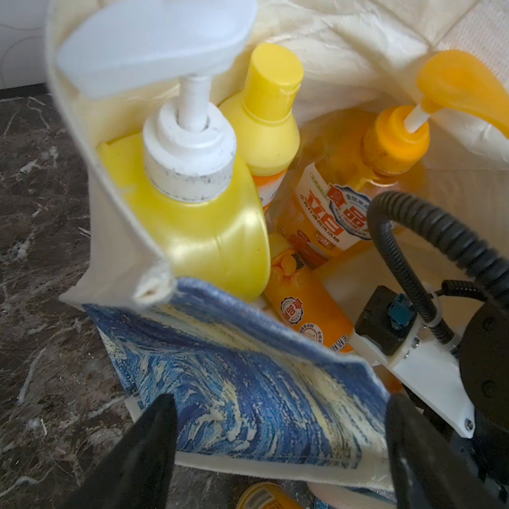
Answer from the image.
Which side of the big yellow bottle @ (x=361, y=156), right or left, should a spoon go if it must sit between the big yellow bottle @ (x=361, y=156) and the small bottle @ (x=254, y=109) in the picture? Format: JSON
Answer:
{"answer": "left"}
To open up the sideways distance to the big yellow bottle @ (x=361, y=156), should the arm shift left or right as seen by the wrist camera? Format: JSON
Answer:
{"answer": "left"}
